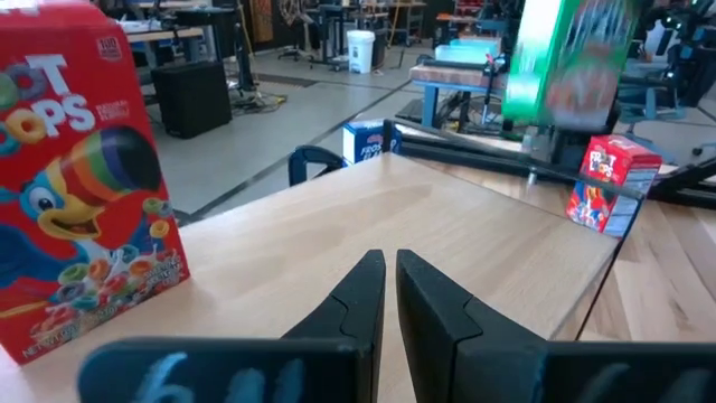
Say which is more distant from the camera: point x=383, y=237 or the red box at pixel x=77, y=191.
Point x=383, y=237.
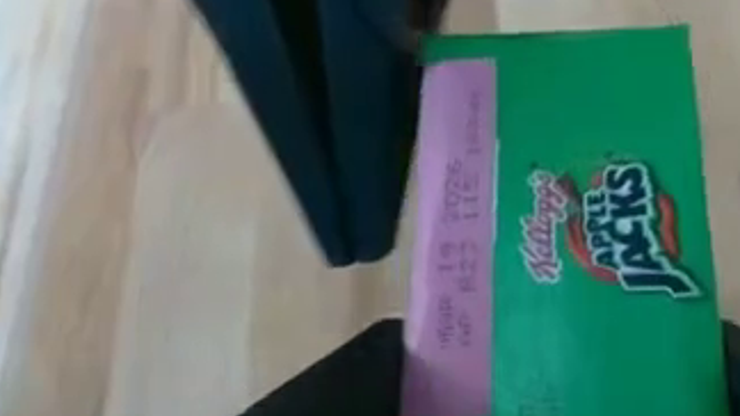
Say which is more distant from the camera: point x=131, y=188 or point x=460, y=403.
Point x=131, y=188.
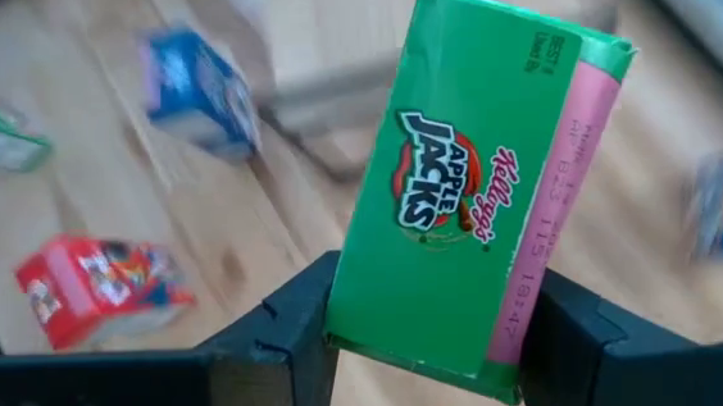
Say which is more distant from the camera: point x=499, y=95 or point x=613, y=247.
Point x=613, y=247.
